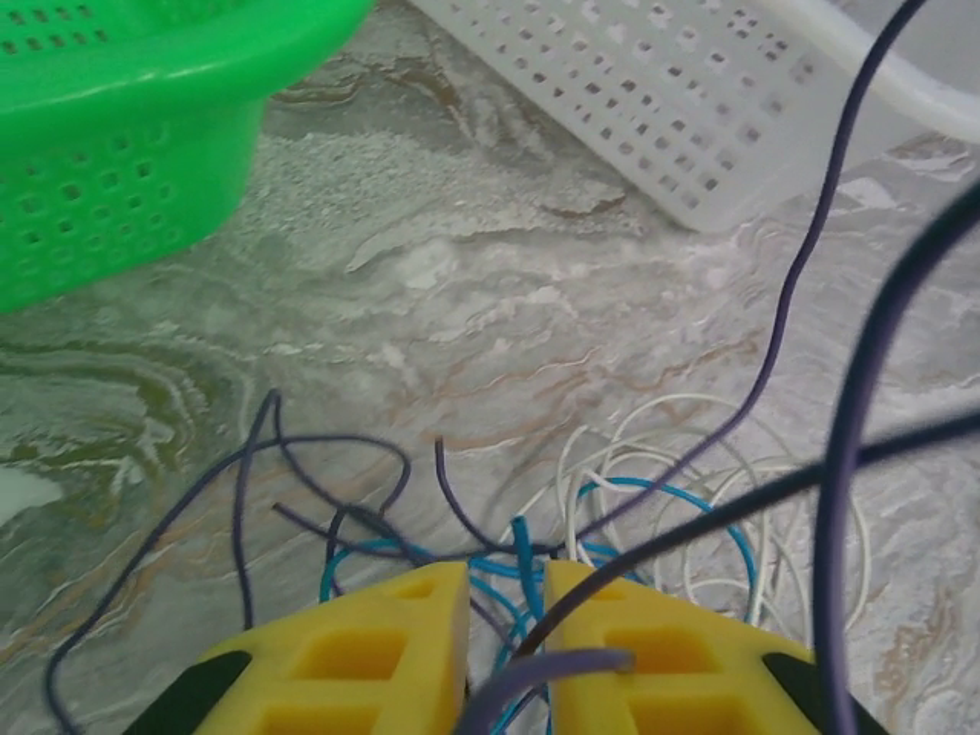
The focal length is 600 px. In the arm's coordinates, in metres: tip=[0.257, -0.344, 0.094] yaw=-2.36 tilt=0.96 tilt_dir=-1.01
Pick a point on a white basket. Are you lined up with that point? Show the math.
White basket: at (709, 98)
Going straight down, the gripper lands at: (421, 629)
Error right in the picture ≈ 0.065 m
Error up in the picture ≈ 0.140 m
Picture right, in the arm's axes = (cos(yaw), sin(yaw)) = (cos(-2.36), sin(-2.36)) = (-0.710, -0.704)
Picture up, in the arm's axes = (-sin(yaw), cos(yaw)) = (0.704, -0.710)
Move = error right × picture right + error up × picture up = 0.065 × (-0.710, -0.704) + 0.140 × (0.704, -0.710) = (0.052, -0.145) m
New position = tip + move = (0.257, -0.344) + (0.052, -0.145) = (0.309, -0.489) m
Length of the move = √(0.052² + (-0.145)²) = 0.154 m
Lined up (within 0.02 m)? 0.154 ≥ 0.02, so no
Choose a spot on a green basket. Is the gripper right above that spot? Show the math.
Green basket: at (130, 98)
Going straight down, the gripper lands at: (421, 629)
Error right in the picture ≈ -0.065 m
Error up in the picture ≈ 0.064 m
Picture right, in the arm's axes = (cos(yaw), sin(yaw)) = (cos(-2.36), sin(-2.36)) = (-0.710, -0.704)
Picture up, in the arm's axes = (-sin(yaw), cos(yaw)) = (0.704, -0.710)
Move = error right × picture right + error up × picture up = -0.065 × (-0.710, -0.704) + 0.064 × (0.704, -0.710) = (0.091, 0.000) m
New position = tip + move = (0.257, -0.344) + (0.091, 0.000) = (0.348, -0.344) m
Length of the move = √(0.091² + 0.000²) = 0.091 m
Lined up (within 0.02 m)? 0.091 ≥ 0.02, so no
